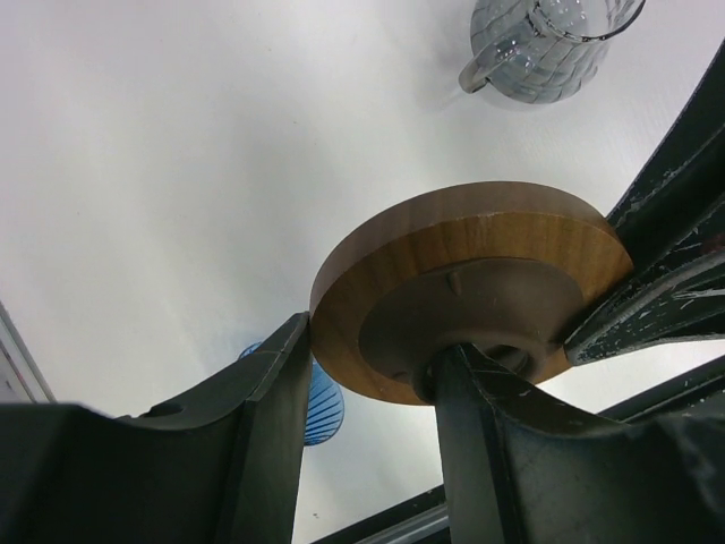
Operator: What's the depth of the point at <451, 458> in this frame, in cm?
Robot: It's about 11.0 centimeters away.
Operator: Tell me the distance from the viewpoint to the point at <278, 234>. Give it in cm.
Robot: It's roughly 37.2 centimeters from the lens.
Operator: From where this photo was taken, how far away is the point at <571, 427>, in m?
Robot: Around 0.062 meters.
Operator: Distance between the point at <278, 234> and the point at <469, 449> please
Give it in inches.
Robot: Close to 12.1 inches.
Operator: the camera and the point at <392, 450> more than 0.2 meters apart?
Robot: Yes.
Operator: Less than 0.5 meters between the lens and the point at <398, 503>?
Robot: Yes.
